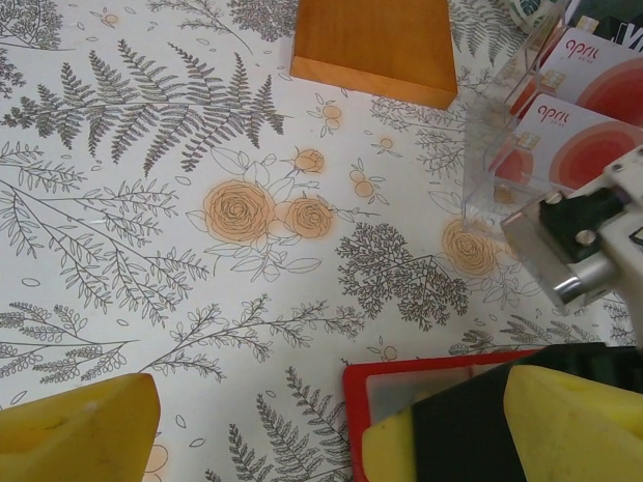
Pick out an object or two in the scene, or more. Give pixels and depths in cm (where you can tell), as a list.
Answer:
- worktop [144, 200]: 22.2 cm
- slab [372, 34]: 29.3 cm
- clear rack [476, 169]
- holder [424, 364]: 21.6 cm
- cards [600, 96]: 23.7 cm

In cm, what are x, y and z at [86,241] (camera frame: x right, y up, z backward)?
(-12.1, 0.0, -20.7)

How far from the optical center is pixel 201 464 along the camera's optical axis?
0.593ft

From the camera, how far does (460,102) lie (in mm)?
311

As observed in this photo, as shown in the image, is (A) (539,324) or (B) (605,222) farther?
(A) (539,324)

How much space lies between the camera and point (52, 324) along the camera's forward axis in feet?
0.618

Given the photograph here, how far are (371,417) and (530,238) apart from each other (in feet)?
0.375

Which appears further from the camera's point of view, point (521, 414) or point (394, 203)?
point (394, 203)

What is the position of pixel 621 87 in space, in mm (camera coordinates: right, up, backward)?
(176, 90, -233)

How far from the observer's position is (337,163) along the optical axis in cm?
26.2

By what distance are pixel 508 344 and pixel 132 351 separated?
0.208m

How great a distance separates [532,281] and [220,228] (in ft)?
0.658

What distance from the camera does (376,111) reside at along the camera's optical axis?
28.7 cm

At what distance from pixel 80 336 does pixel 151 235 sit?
59 mm

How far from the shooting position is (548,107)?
226 mm

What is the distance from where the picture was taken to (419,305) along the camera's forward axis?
23.6 centimetres

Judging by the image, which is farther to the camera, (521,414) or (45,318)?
(45,318)

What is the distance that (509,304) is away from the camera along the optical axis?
25.1 centimetres
